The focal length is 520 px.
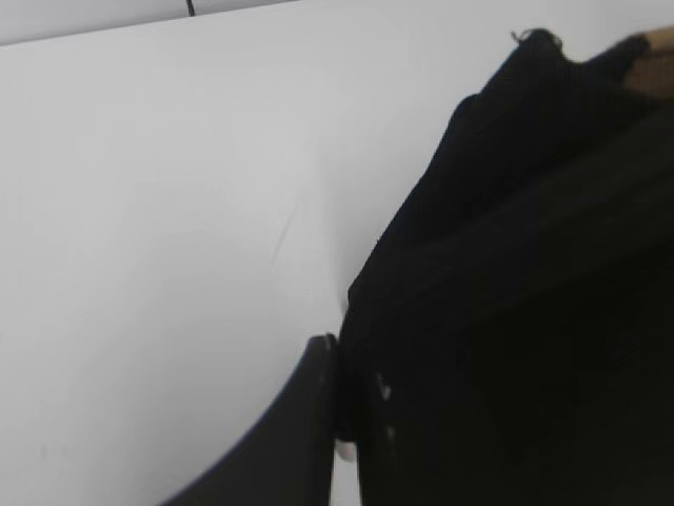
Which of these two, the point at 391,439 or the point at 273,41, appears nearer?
the point at 391,439

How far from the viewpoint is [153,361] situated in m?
0.23

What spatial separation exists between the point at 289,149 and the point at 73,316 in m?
0.14

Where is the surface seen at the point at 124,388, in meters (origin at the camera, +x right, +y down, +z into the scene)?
(-0.092, 0.065, 0.224)

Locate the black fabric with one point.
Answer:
(506, 317)

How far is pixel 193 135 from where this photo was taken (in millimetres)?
303

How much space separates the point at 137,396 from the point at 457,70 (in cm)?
28.4

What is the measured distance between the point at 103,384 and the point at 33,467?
0.128ft

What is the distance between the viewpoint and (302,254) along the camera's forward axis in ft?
0.91

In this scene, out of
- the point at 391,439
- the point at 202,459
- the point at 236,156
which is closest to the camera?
the point at 391,439

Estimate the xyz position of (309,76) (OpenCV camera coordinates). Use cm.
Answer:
(-2.0, -10.3, 33.1)

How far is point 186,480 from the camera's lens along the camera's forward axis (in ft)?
0.67

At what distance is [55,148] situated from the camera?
299 mm

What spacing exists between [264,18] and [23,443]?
290mm

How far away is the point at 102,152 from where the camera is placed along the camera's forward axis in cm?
29.7

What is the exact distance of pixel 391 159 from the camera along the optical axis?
318 millimetres

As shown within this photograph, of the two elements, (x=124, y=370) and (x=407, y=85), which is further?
(x=407, y=85)

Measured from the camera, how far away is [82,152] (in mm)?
298
